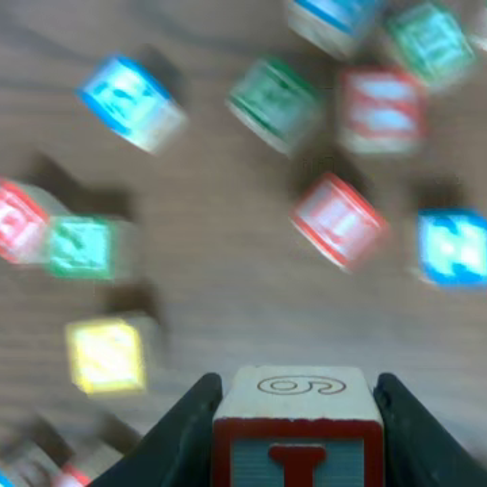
To correct an aim that landed on the yellow block seen at (106, 351) when the blue block seen at (457, 241) was the target, which way in the image should it move, left or right?
=> right
After releasing the blue block seen at (457, 241), which way in the camera image should the wrist move to get to the yellow block seen at (106, 351), left or right?
=> left
